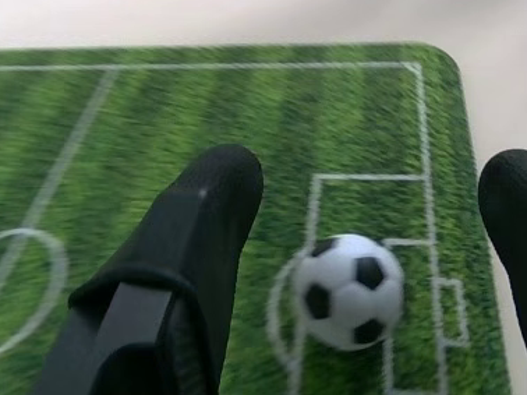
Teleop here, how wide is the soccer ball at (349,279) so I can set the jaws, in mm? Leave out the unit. 24
